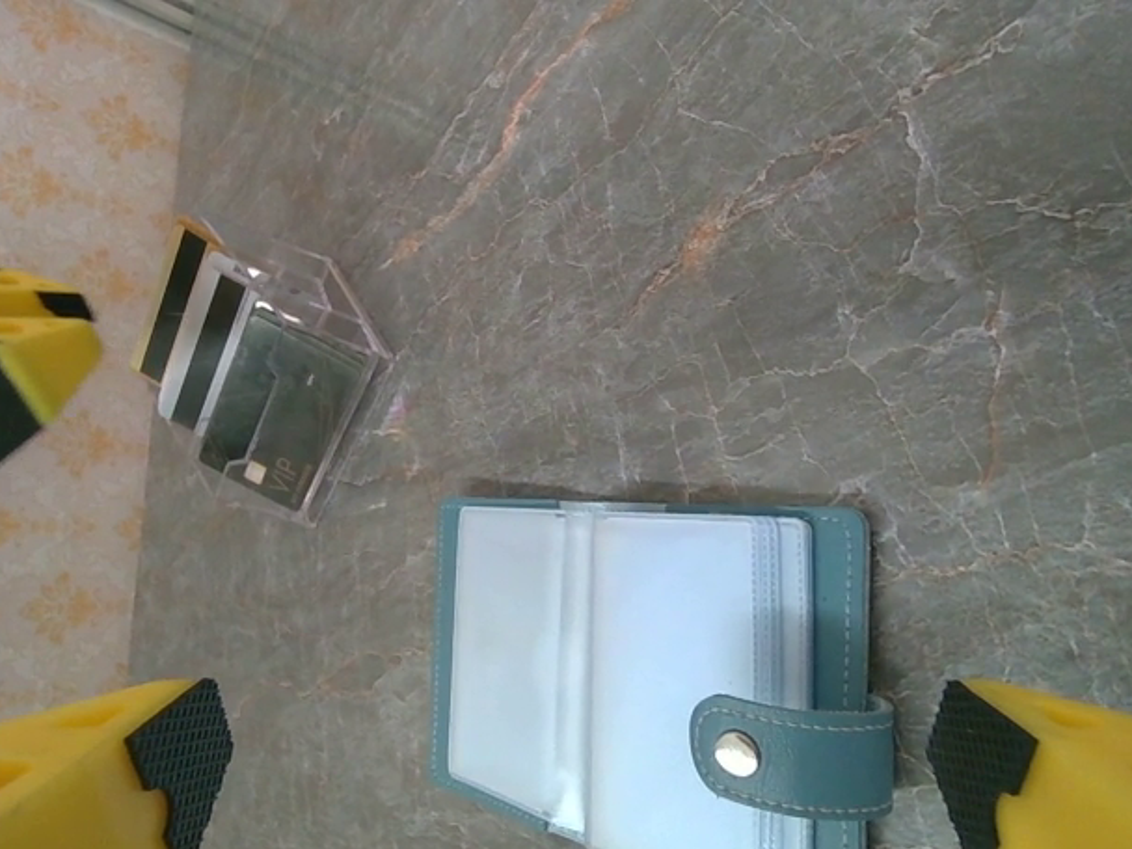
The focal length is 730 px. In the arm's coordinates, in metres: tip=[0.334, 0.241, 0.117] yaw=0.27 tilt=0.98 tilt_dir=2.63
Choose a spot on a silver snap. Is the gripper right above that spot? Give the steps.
Silver snap: pixel (740, 758)
Going straight down, the gripper lands at: (902, 651)
Error right in the image ~ -0.022 m
Error up in the image ~ -0.021 m
Image right, in the arm's axes = (cos(yaw), sin(yaw)) = (cos(0.27), sin(0.27)) = (0.964, 0.267)
Image up, in the arm's axes = (-sin(yaw), cos(yaw)) = (-0.267, 0.964)
Move = error right * image right + error up * image up = -0.022 * (0.964, 0.267) + (-0.021) * (-0.267, 0.964) = (-0.016, -0.026) m
New position = tip + move = (0.334, 0.241) + (-0.016, -0.026) = (0.318, 0.215) m
Distance to move = sqrt((-0.016)**2 + (-0.026)**2) = 0.031 m
Lined up (within 0.02 m)? 0.031 >= 0.02, so no
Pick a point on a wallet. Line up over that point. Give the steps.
Wallet: pixel (648, 697)
Going straight down, the gripper lands at: (902, 651)
Error right in the image ~ -0.065 m
Error up in the image ~ -0.016 m
Image right, in the arm's axes = (cos(yaw), sin(yaw)) = (cos(0.27), sin(0.27)) = (0.964, 0.267)
Image up, in the arm's axes = (-sin(yaw), cos(yaw)) = (-0.267, 0.964)
Move = error right * image right + error up * image up = -0.065 * (0.964, 0.267) + (-0.016) * (-0.267, 0.964) = (-0.058, -0.033) m
New position = tip + move = (0.334, 0.241) + (-0.058, -0.033) = (0.276, 0.208) m
Distance to move = sqrt((-0.058)**2 + (-0.033)**2) = 0.067 m
Lined up before the move (within 0.02 m)? 0.067 >= 0.02, so no
